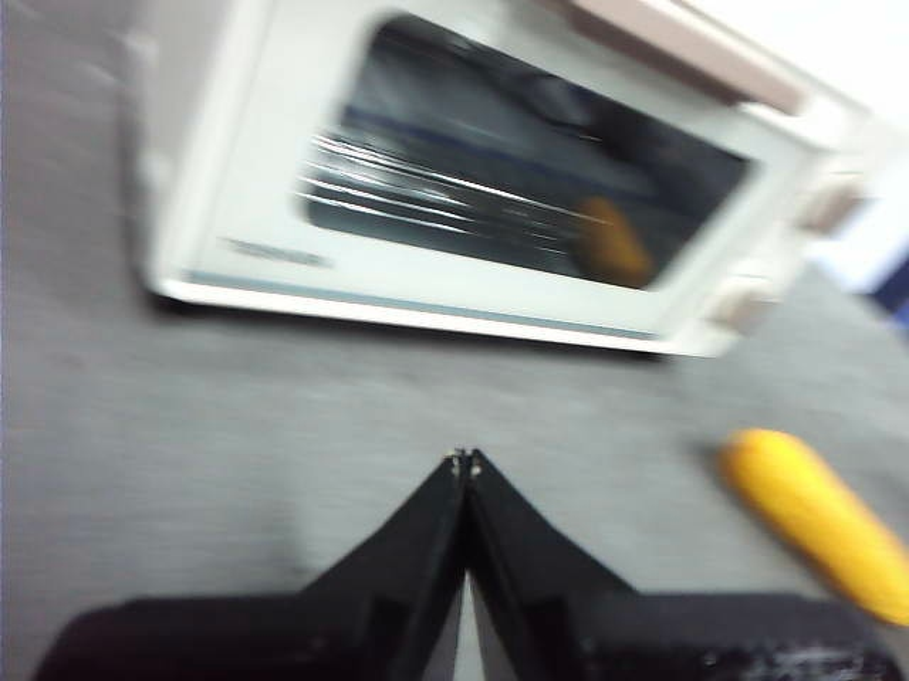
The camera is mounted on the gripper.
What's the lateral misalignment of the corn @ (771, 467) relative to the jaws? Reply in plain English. The lateral move that lines the hand up with the corn @ (771, 467) is 0.177 m to the right.
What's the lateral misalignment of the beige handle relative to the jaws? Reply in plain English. The lateral move that lines the hand up with the beige handle is 0.061 m to the right.
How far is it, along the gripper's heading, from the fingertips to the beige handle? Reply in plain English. For the fingertips to be even with the beige handle, the arm must advance 0.125 m.
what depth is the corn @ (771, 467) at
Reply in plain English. Looking through the camera, the corn @ (771, 467) is about 0.376 m away.
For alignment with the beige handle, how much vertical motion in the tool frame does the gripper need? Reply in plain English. The TCP, moving up or down in the tool frame to center on the beige handle, needs to go 0.091 m up.
